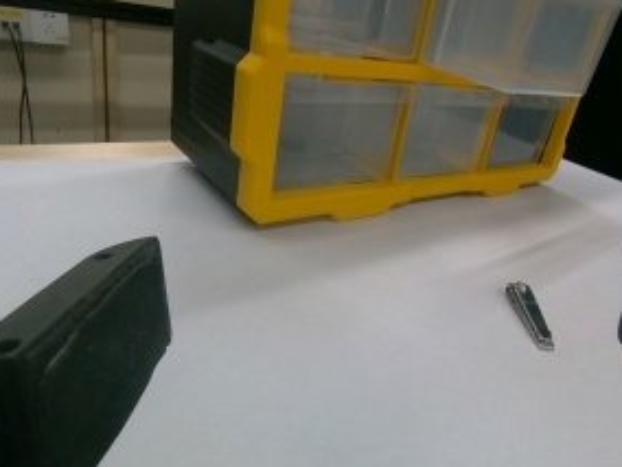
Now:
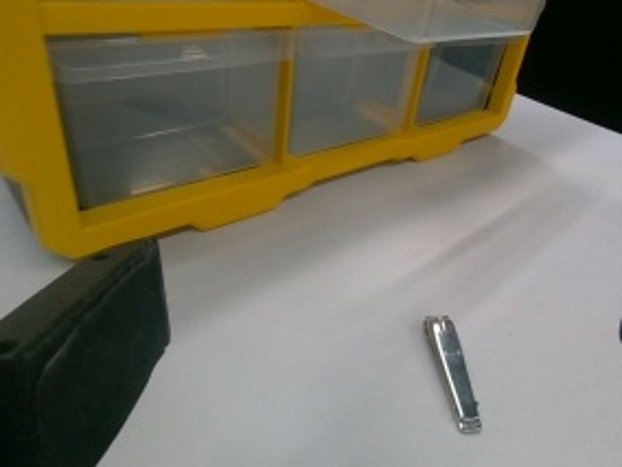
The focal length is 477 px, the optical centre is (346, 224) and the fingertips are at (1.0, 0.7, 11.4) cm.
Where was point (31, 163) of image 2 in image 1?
[259, 150]
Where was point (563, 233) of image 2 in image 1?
[607, 251]
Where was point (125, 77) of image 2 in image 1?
[317, 102]
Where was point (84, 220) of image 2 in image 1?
[272, 196]
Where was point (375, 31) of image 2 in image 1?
[471, 87]
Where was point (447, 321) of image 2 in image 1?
[525, 285]
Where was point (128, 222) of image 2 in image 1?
[295, 204]
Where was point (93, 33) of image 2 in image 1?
[309, 74]
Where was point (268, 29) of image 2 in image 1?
[399, 82]
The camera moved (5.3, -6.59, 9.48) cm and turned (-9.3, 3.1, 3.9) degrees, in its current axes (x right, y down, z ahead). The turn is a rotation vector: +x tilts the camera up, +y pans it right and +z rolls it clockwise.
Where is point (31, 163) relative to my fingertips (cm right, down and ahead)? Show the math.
Same point in image 1: (259, 150)
Lens distortion: small
Without the rotation = (259, 150) rotated by (9.3, -3.1, -3.9) degrees = (220, 74)
Disparity in x = 220 − 31 = 189 px
Pixels from centre = 220 − 346 = -126 px
Depth = (focal length × move right − pixels from centre × move ahead) / disparity = (477 × 5.3 − (-126) × 9.48) / 189 = (2528.1 − (-1194.48)) / 189 = 3722.58 / 189 = 19.7 cm
Right of the camera = (x − centre x) × depth / focal length = (31 − 346) × 19.7 / 477 = -13.0 cm
Down from the camera = (y − centre y) × depth / focal length = (163 − 224) × 19.7 / 477 = -2.5 cm
From the fingertips = (right, down, depth) − fingertips = (-13.0, -2.5, 19.7) − (1.0, 0.7, 11.4) = (-14.0, -3.2, 8.3) cm
Between the fingers? no
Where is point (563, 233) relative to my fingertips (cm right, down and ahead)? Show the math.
Same point in image 1: (607, 251)
Lens distortion: small
Without the rotation = (607, 251) rotated by (9.3, -3.1, -3.9) degrees = (575, 157)
Disparity in y = 157 − 233 = -76 px
Pixels from centre = 157 − 224 = -67 px
Depth = (focal length × move down − pixels from centre × move ahead) / disparity = (477 × (-6.59) − (-67) × 9.48) / (-76) = (-3143.43 − (-635.16)) / (-76) = -2508.27 / (-76) = 33.0 cm
Right of the camera ≈ 15.1 cm
Down from the camera ≈ 0.7 cm
From the fingertips = (right, down, depth) − fingertips = (15.1, 0.7, 33.0) − (1.0, 0.7, 11.4) = (14.1, 0.0, 21.6) cm
Between the fingers? no
